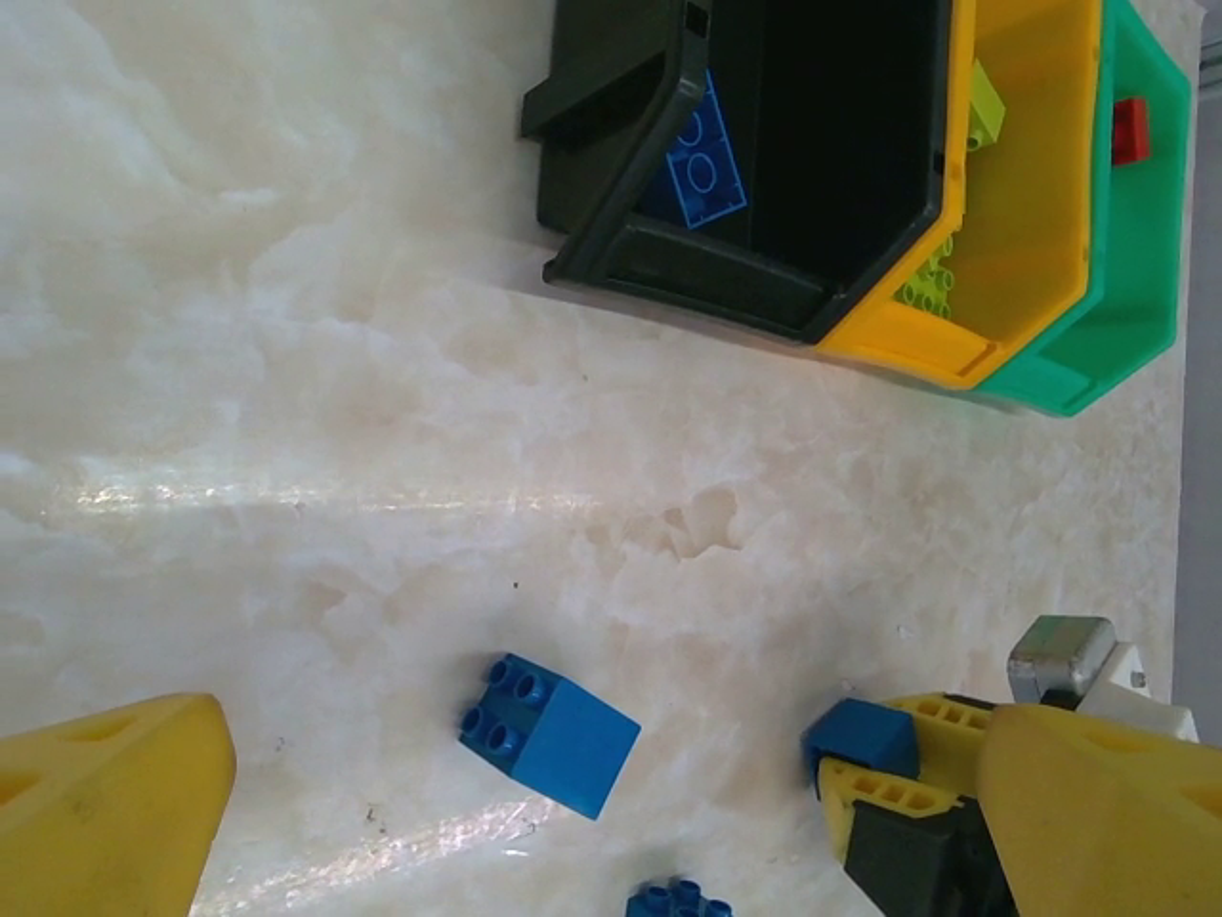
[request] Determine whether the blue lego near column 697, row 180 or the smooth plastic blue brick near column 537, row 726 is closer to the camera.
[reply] The smooth plastic blue brick sits closer.
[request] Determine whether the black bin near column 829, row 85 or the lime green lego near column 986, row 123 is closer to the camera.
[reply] The black bin sits closer.
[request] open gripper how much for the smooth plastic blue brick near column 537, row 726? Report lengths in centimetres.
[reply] It measures about 3.1 cm.
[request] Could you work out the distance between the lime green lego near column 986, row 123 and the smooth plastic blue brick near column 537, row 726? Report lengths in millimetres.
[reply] I'd say 309 mm.
